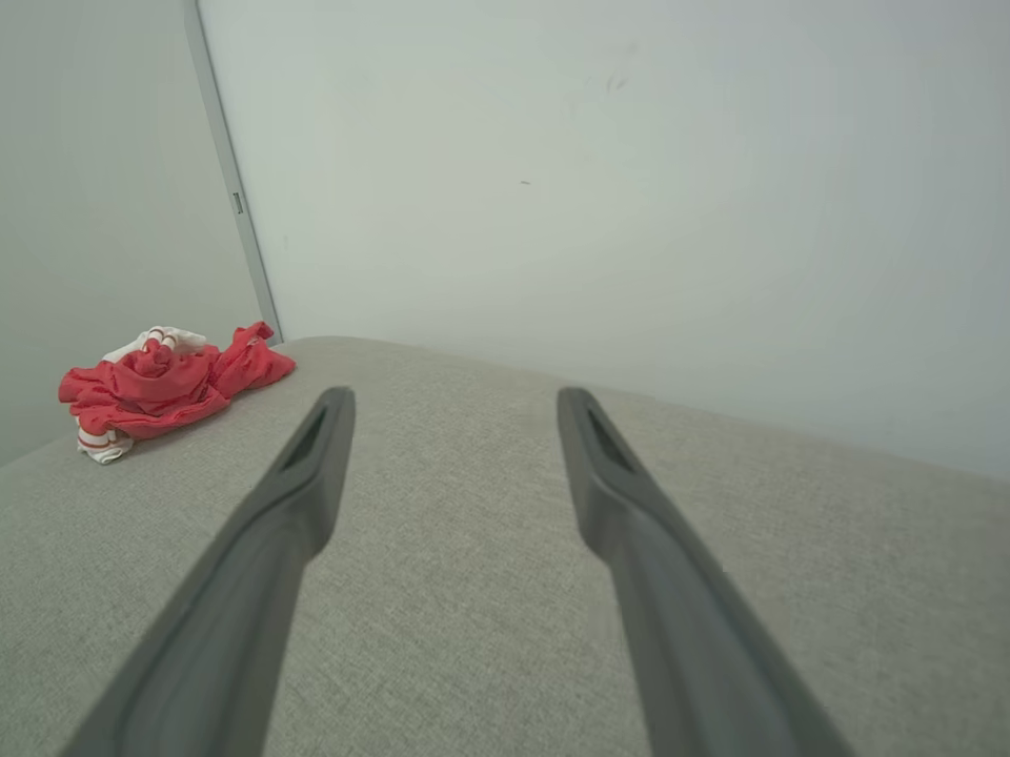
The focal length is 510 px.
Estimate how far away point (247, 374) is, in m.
0.50
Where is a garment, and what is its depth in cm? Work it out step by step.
Location: (146, 392)
Edges: (152, 329), (194, 421)
Size in pixels = √((194 − 152)² + (421 − 329)²) = 101 px
Physical size ≈ 8.5 cm
Distance from the camera = focal length × physical size ÷ size in pixels = 510 × 8.5 ÷ 101 = 42.9 cm
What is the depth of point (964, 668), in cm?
19.6
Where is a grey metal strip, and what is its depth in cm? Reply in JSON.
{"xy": [203, 77], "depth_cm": 88.4}
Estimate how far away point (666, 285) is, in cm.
54.9
